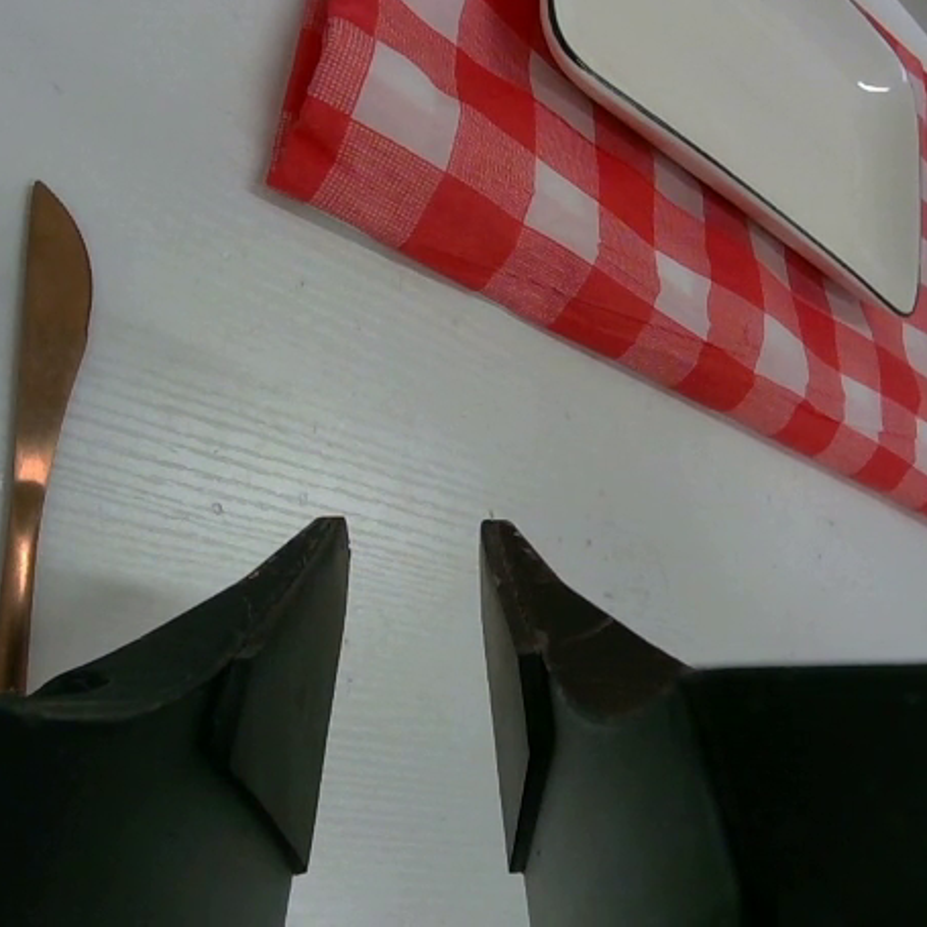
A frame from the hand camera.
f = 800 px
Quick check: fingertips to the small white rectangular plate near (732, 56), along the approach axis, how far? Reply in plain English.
About 26.0 cm, forward only.

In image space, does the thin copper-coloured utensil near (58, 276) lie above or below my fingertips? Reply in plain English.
In the picture, the thin copper-coloured utensil near (58, 276) is above the fingertips.

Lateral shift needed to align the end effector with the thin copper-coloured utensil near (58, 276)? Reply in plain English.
Close to 8.8 cm to the left.

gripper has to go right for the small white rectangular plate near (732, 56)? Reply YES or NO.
YES

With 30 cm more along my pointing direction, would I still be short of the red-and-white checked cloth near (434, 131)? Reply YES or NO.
NO

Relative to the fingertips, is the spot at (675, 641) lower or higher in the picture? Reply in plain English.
In the picture, the spot at (675, 641) appears lower than the fingertips.

